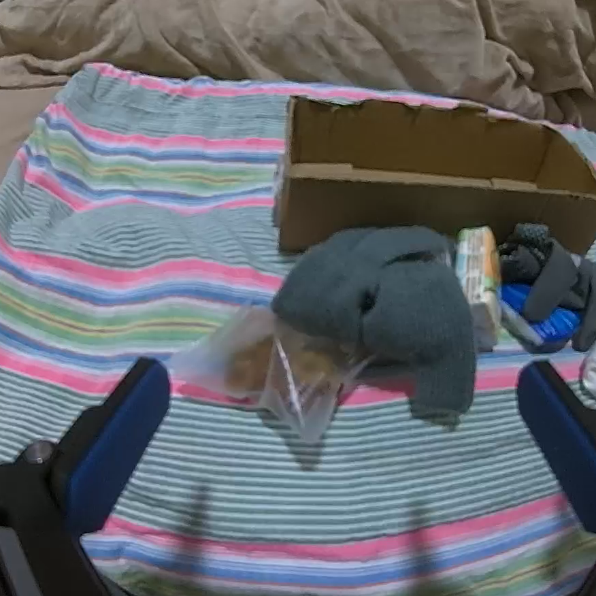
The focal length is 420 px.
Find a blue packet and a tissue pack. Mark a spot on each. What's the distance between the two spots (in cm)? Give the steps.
Blue packet: pixel (548, 325), depth ≈ 25.0 cm
Tissue pack: pixel (480, 277), depth ≈ 23.4 cm
Gap in the image plane ≈ 6.6 cm
Depth gap = 25.0 − 23.4 = 1.6 cm
Straight-line distance = √(gap in the image plane² + depth gap²) = √(6.6² + 1.6²) = 6.8 cm
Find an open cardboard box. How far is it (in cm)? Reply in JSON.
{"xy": [439, 196], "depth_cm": 26.0}
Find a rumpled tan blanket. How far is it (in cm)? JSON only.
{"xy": [344, 5], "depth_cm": 46.0}
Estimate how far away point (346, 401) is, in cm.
22.3
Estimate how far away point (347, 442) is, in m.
0.208
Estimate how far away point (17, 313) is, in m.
0.220
